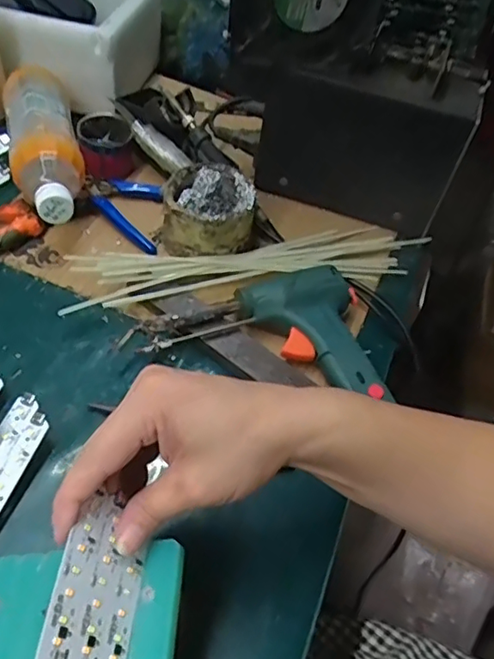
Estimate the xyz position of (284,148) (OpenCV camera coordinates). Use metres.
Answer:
(0.037, -0.175, 0.562)

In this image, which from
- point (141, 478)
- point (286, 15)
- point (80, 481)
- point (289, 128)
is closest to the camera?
point (80, 481)

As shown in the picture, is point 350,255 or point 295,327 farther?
point 350,255

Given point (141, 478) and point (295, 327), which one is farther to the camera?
point (295, 327)

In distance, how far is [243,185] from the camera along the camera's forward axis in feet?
1.717

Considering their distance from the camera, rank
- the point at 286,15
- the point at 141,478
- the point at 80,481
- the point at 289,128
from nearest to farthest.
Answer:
the point at 80,481 → the point at 141,478 → the point at 286,15 → the point at 289,128

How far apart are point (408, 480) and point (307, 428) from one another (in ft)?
0.243

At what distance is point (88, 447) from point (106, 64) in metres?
0.464

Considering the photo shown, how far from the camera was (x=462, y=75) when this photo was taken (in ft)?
1.643

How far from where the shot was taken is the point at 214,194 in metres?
0.499

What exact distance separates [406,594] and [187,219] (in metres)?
0.568

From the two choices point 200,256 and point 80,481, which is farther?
point 200,256

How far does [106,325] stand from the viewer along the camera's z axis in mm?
482

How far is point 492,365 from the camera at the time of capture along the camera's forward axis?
1.231 m

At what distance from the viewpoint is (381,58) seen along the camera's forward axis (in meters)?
0.504

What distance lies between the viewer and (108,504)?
0.948ft

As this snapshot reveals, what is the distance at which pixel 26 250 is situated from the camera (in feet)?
1.701

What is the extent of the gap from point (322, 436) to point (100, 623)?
0.137 metres

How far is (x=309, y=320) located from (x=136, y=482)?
0.657 feet

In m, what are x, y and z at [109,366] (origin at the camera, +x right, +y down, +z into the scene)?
(-0.110, 0.030, 0.457)

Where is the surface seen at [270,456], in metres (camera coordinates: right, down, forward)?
(0.011, 0.062, 0.279)

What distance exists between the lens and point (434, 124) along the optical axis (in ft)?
1.624

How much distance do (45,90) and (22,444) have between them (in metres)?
0.356
